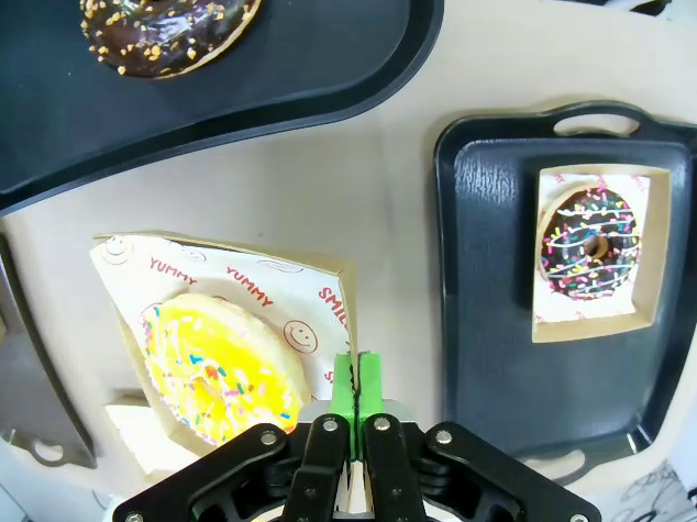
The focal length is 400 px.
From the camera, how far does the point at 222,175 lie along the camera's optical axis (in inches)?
12.50

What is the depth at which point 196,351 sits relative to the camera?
0.152 metres

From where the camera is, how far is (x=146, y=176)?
0.322m

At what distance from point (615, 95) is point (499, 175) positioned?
0.436 feet

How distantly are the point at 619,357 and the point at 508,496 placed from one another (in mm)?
372

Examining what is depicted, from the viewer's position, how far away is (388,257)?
0.332 m

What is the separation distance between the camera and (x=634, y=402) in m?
0.364

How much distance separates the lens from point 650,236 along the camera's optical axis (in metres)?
0.283

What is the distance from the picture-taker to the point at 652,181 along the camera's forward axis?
27.1 cm

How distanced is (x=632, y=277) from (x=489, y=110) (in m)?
0.205

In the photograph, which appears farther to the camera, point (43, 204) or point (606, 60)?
point (43, 204)

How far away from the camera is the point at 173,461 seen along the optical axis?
436mm

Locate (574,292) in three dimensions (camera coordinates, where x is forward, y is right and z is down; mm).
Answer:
(282, 179, 24)

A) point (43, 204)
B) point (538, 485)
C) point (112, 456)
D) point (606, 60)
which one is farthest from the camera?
point (112, 456)

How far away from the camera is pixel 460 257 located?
322mm

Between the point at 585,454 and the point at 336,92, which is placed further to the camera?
the point at 585,454

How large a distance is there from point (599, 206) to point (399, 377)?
238 mm

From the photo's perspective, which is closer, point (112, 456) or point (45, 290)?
point (45, 290)

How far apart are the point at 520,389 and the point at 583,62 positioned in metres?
0.312

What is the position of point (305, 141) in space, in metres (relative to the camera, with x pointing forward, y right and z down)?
(0.304, -0.034, -0.094)

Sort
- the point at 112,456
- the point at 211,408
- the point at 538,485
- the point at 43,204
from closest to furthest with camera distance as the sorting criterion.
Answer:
the point at 538,485 → the point at 211,408 → the point at 43,204 → the point at 112,456

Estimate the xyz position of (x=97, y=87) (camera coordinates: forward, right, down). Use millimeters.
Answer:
(292, -231, -161)
